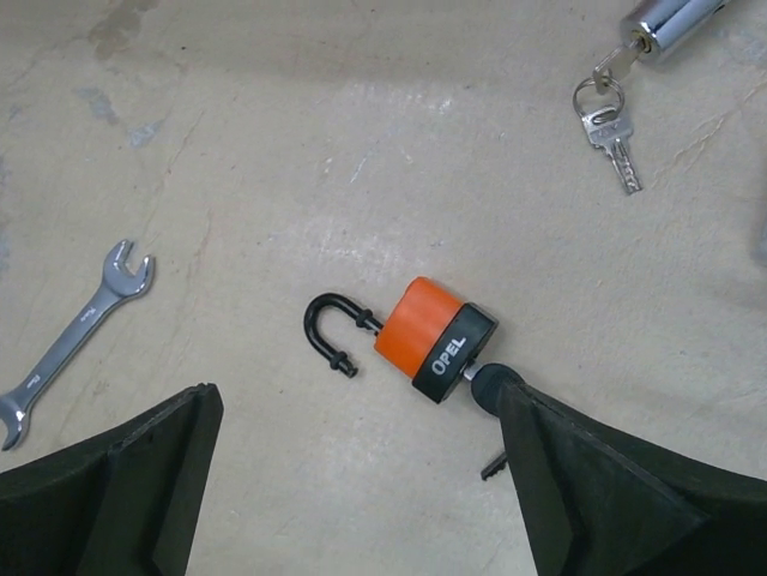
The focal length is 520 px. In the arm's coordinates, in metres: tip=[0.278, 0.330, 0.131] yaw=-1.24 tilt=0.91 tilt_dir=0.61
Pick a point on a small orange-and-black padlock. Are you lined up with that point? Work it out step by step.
Small orange-and-black padlock: at (436, 333)
Where the gripper would land if it went straight down: (427, 364)
Offset right in the image: about 0.004 m
Offset up in the image: about 0.014 m
Image right, in the arm's axes = (cos(yaw), sin(yaw)) = (cos(-1.24), sin(-1.24)) = (0.325, -0.946)
Image up, in the arm's axes = (-sin(yaw), cos(yaw)) = (0.946, 0.325)
Move = offset right * image right + offset up * image up = 0.004 * (0.325, -0.946) + 0.014 * (0.946, 0.325) = (0.015, 0.001) m
Goal = tip + move = (0.278, 0.330) + (0.015, 0.001) = (0.293, 0.331) m
Distance to move = sqrt(0.015^2 + 0.001^2) = 0.015 m
Lined up (within 0.02 m)? 0.015 < 0.02, so yes
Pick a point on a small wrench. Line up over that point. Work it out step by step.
Small wrench: at (122, 287)
Where the gripper would land if it went straight down: (427, 364)
Offset right in the image: about -0.186 m
Offset up in the image: about 0.038 m
Image right, in the arm's axes = (cos(yaw), sin(yaw)) = (cos(-1.24), sin(-1.24)) = (0.325, -0.946)
Image up, in the arm's axes = (-sin(yaw), cos(yaw)) = (0.946, 0.325)
Move = offset right * image right + offset up * image up = -0.186 * (0.325, -0.946) + 0.038 * (0.946, 0.325) = (-0.025, 0.188) m
Goal = tip + move = (0.278, 0.330) + (-0.025, 0.188) = (0.253, 0.518) m
Distance to move = sqrt((-0.025)^2 + 0.188^2) = 0.190 m
Lined up already (within 0.02 m)? 0.190 >= 0.02, so no
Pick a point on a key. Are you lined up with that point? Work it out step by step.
Key: at (605, 123)
Where the gripper would land if it went straight down: (427, 364)
Offset right in the image: about 0.077 m
Offset up in the image: about 0.106 m
Image right, in the arm's axes = (cos(yaw), sin(yaw)) = (cos(-1.24), sin(-1.24)) = (0.325, -0.946)
Image up, in the arm's axes = (-sin(yaw), cos(yaw)) = (0.946, 0.325)
Move = offset right * image right + offset up * image up = 0.077 * (0.325, -0.946) + 0.106 * (0.946, 0.325) = (0.125, -0.038) m
Goal = tip + move = (0.278, 0.330) + (0.125, -0.038) = (0.403, 0.292) m
Distance to move = sqrt(0.125^2 + (-0.038)^2) = 0.131 m
Lined up (within 0.02 m)? 0.131 >= 0.02, so no
